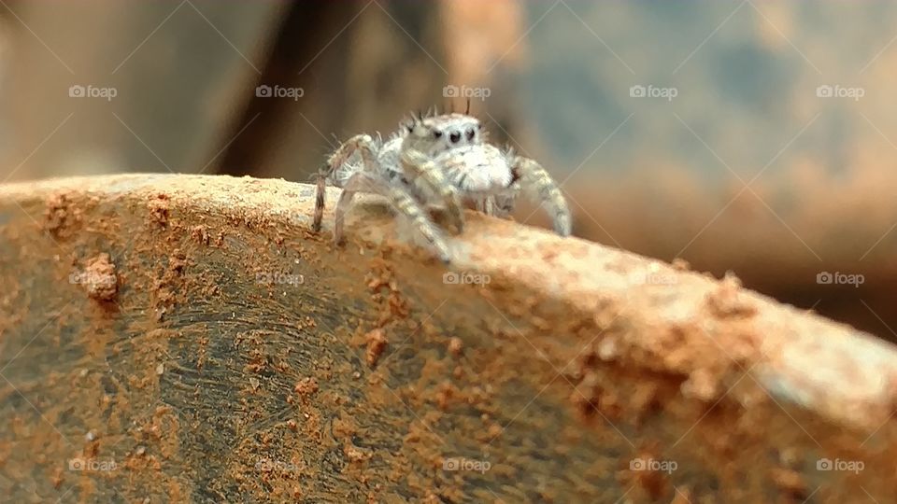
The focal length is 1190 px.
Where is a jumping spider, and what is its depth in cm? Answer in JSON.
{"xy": [437, 175], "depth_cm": 5.3}
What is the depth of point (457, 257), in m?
0.050
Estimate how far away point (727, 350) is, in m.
0.044
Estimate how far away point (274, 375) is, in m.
0.057
